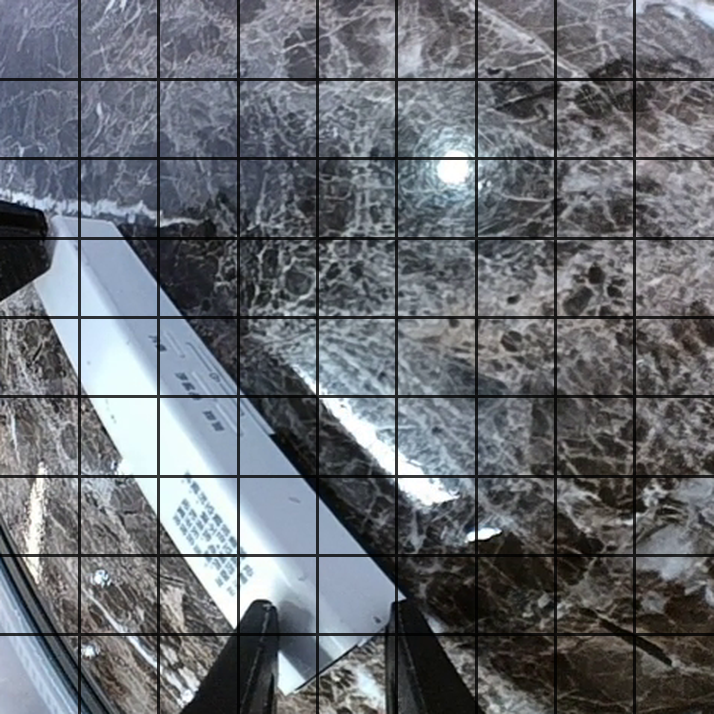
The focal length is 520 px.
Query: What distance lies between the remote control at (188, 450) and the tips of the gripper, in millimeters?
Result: 46
